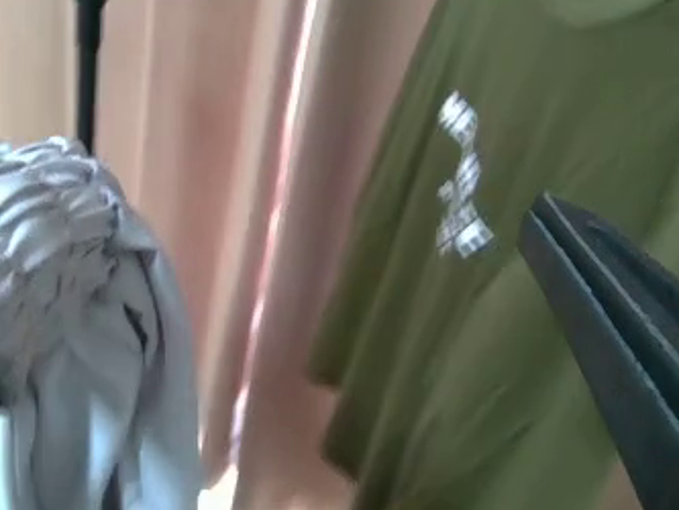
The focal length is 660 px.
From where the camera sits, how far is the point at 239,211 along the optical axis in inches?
30.78

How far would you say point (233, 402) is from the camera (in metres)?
0.97

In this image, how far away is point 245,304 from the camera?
860 mm

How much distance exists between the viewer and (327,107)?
673mm

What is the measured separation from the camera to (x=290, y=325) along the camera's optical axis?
0.84m

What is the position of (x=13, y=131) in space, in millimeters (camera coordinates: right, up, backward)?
(-477, 182, -912)

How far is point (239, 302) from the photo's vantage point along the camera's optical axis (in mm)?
861

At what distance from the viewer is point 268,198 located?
76.5 cm

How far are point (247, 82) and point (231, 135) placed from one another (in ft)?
0.21

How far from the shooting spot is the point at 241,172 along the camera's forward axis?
75.3 cm

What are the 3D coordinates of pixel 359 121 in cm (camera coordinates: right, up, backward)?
(1.9, 13.3, -66.8)

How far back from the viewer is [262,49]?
0.67 metres

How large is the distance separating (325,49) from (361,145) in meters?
0.10

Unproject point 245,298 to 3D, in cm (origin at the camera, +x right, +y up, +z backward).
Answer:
(-12.2, -5.7, -85.3)
